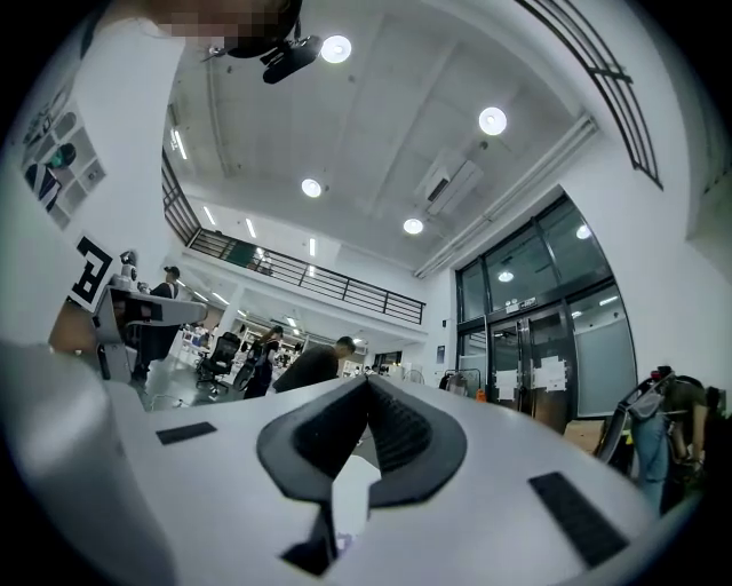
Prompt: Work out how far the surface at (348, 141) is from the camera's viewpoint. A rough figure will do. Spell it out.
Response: Three hundred eighty-one centimetres.

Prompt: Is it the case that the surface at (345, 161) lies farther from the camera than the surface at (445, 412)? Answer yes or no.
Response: Yes.

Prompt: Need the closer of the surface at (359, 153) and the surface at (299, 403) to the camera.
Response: The surface at (299, 403).

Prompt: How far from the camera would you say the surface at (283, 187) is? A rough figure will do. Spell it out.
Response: Five hundred thirty-two centimetres.

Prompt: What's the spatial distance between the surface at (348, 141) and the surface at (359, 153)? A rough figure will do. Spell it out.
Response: Forty-seven centimetres.

